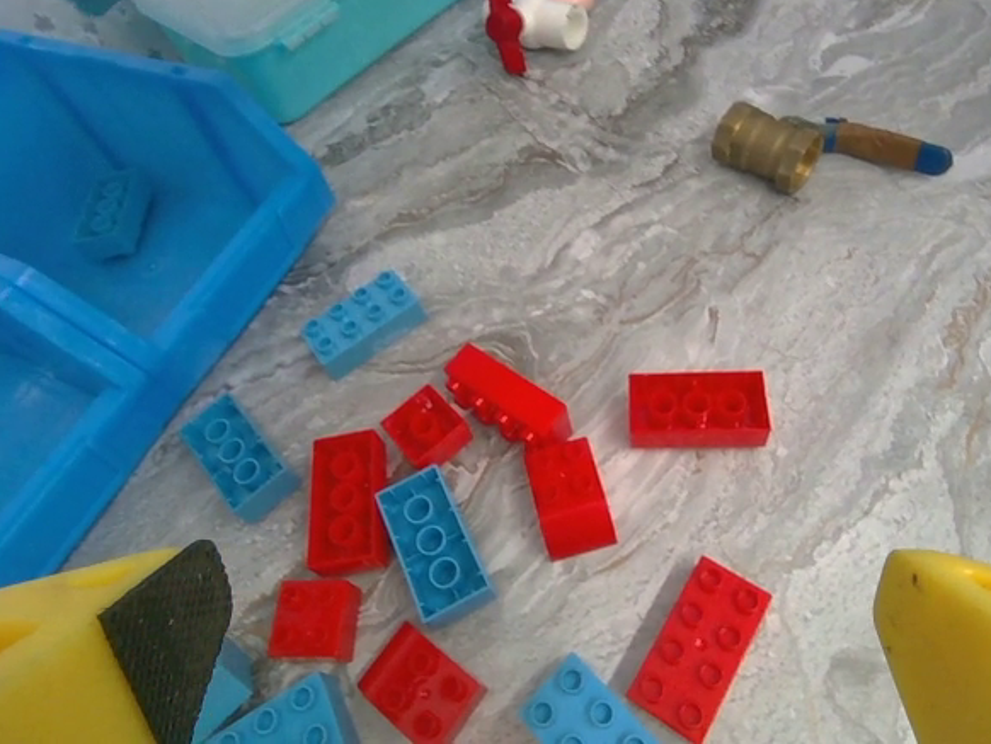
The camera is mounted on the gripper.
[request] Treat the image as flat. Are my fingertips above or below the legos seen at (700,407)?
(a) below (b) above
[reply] a
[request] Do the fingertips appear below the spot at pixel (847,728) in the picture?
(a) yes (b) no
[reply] b
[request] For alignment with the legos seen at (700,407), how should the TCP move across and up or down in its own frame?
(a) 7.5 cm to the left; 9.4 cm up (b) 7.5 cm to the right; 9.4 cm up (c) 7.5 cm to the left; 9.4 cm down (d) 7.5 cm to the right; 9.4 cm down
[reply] d
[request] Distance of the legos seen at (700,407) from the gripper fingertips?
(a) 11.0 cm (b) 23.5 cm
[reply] b
